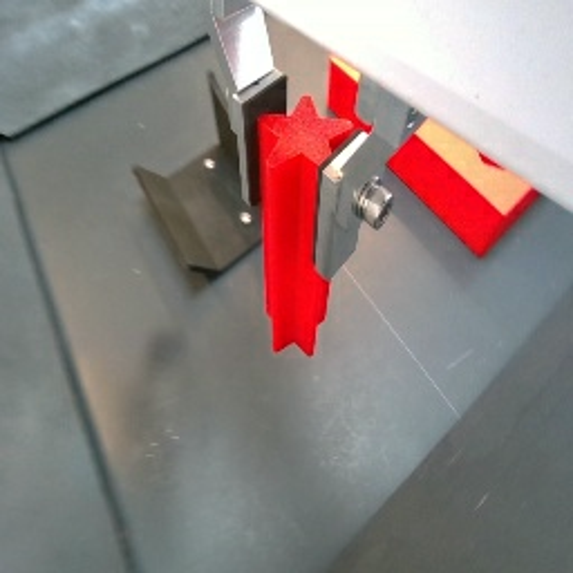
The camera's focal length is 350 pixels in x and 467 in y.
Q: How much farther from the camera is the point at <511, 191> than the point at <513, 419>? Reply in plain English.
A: 0.064m farther.
